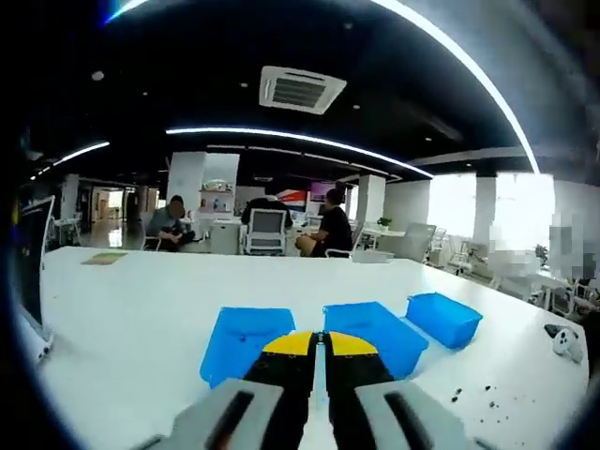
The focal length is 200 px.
### how far away is pixel <208, 184> from pixel <202, 275>
Use meters.
About 3.464m.

### Answer this for the image: pixel <298, 312> closer to the camera than pixel <208, 184>?
Yep.

### How far from the camera would you say pixel <287, 346> is? Use meters.
Around 0.087m.

### Pixel <243, 280> and pixel <318, 254>: which one is nearer to the camera?
It looks like pixel <243, 280> is nearer.

